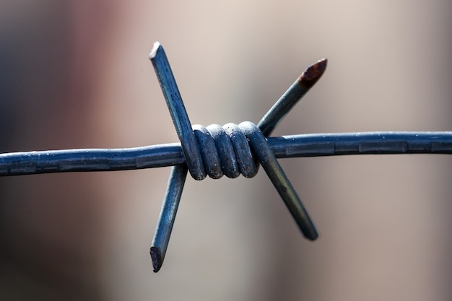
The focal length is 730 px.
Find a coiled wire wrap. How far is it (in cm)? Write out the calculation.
Position in the image: (225, 150)
Edges: (151, 243), (325, 66)
Apparent size = sqrt((325 - 151)**2 + (243 - 66)**2) = 248 px
True size ~ 3.0 cm
Depth = focal length * true size / apparent size = 730 * 3.0 / 248 = 8.8 cm
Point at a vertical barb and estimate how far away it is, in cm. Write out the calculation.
Position in the image: (177, 111)
Edges: (154, 43), (201, 179)
Apparent size = sqrt((201 - 154)**2 + (179 - 43)**2) = 144 px
True size ~ 1.7 cm
Depth = focal length * true size / apparent size = 730 * 1.7 / 144 = 8.6 cm
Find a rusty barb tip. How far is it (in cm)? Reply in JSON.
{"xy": [313, 73], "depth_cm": 8.3}
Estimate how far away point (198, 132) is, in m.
0.088
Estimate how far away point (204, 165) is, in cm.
8.8
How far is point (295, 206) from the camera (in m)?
0.091
